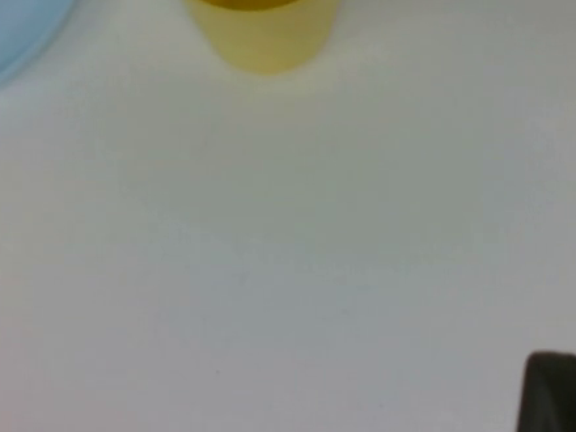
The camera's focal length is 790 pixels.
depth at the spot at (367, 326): 36 centimetres.
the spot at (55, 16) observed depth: 38 centimetres.
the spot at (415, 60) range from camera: 38 centimetres.
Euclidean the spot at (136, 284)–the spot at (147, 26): 13 centimetres.
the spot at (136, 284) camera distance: 36 centimetres.
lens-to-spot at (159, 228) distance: 37 centimetres.
